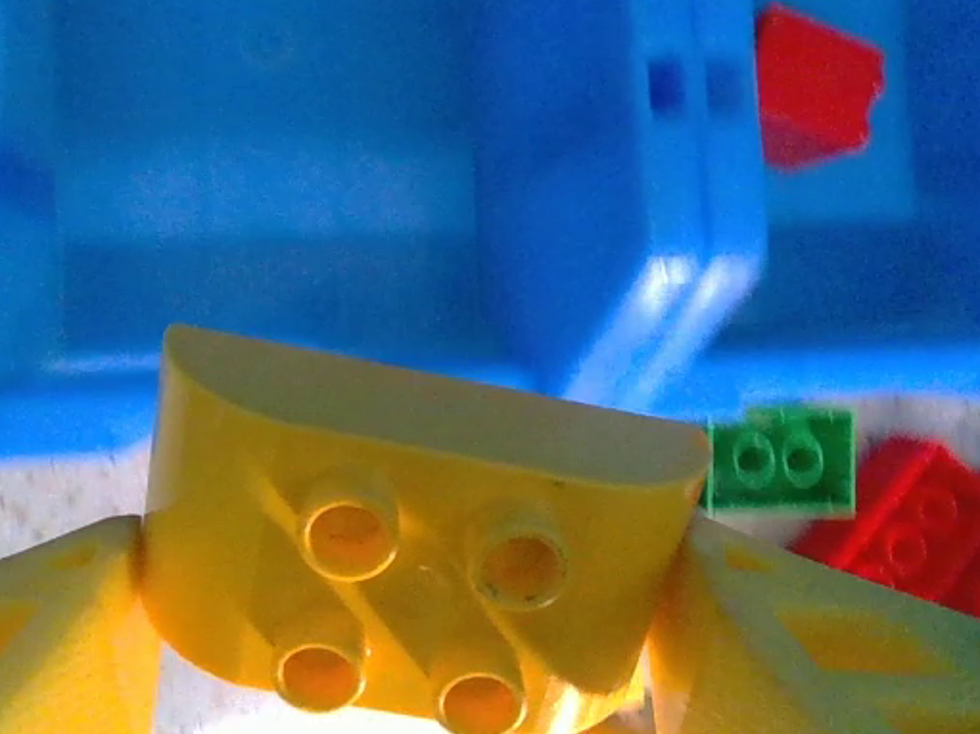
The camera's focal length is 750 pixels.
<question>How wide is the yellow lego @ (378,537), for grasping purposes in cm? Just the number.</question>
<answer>3.6</answer>
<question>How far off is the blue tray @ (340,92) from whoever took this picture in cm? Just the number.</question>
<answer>22.8</answer>
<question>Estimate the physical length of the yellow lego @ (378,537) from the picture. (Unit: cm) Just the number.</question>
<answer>5.6</answer>
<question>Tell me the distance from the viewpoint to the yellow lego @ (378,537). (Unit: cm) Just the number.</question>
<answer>7.5</answer>
